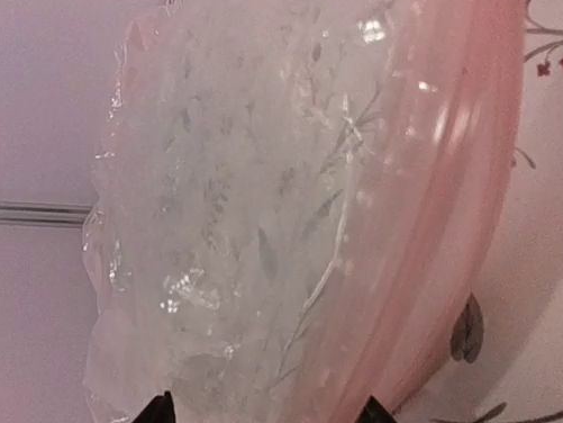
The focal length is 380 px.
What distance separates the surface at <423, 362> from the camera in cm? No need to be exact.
10 centimetres.
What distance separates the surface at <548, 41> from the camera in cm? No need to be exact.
7 centimetres.
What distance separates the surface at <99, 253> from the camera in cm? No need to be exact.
62 centimetres.
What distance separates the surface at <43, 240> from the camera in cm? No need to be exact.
59 centimetres.
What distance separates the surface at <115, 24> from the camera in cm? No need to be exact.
44 centimetres.
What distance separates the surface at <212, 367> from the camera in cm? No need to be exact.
23 centimetres.
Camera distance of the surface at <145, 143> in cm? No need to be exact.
44 centimetres.
